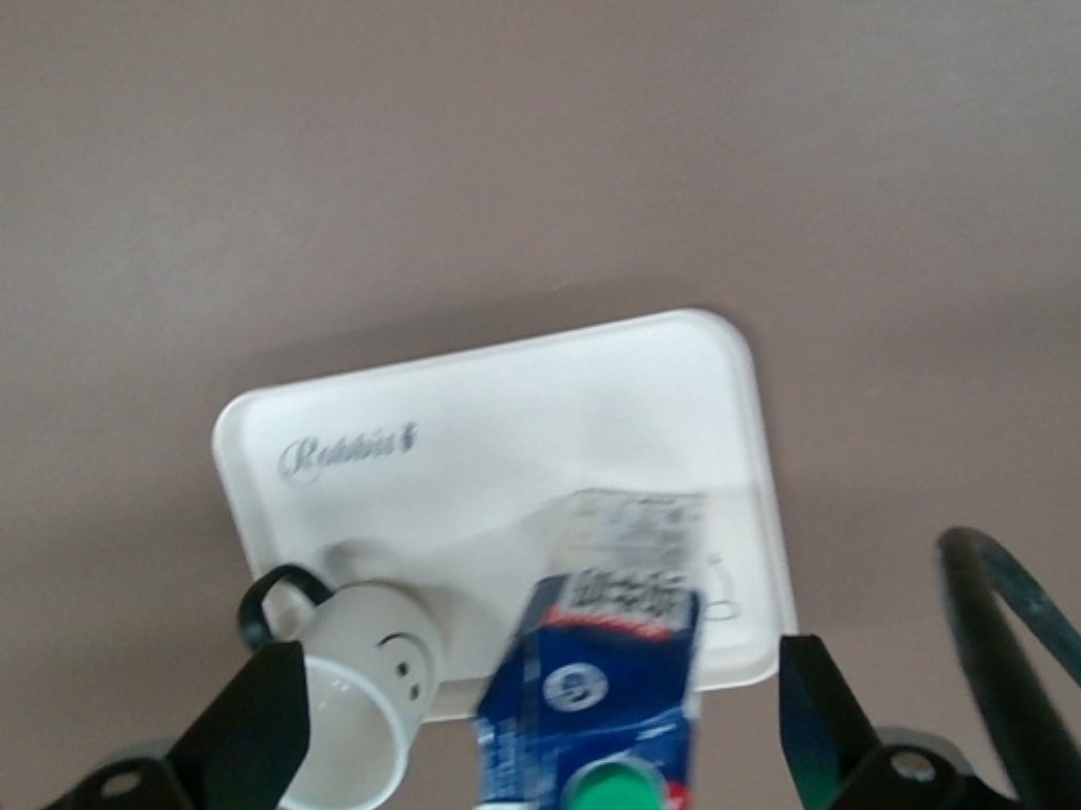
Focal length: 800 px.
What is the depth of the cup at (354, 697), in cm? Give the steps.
Physical size ≈ 12.3 cm
Opposite edges: (330, 588), (379, 805)
Size in pixels = sqrt((379 - 330)^2 + (805 - 588)^2) = 222 px
Distance from the camera = focal length * physical size / size in pixels = 800 * 12.3 / 222 = 44.3 cm
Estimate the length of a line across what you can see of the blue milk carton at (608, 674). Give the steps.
Physical size ≈ 7.2 cm
Opposite edges: (499, 669), (691, 678)
Size in pixels = sqrt((691 - 499)^2 + (678 - 669)^2) = 192 px
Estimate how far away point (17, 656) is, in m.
0.535
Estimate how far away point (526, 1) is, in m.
0.394
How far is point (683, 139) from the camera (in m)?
0.400
